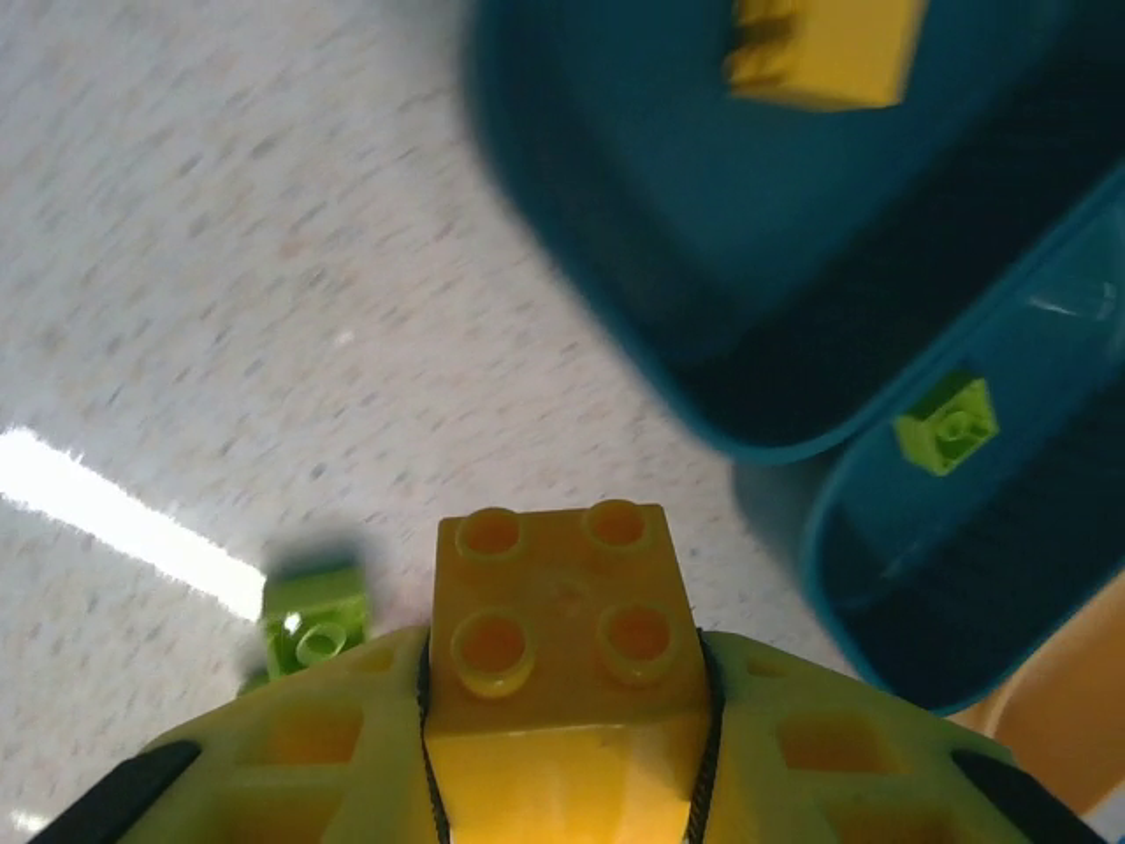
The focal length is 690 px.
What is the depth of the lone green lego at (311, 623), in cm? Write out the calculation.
Actual size ≈ 3.0 cm
Edges: (266, 631), (367, 615)
Apparent size = √((367 − 266)² + (631 − 615)²) = 102 px
Depth = focal length × actual size / apparent size = 690 × 3.0 / 102 = 20.3 cm
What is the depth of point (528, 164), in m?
0.208
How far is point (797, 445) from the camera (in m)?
0.200
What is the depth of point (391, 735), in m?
0.064
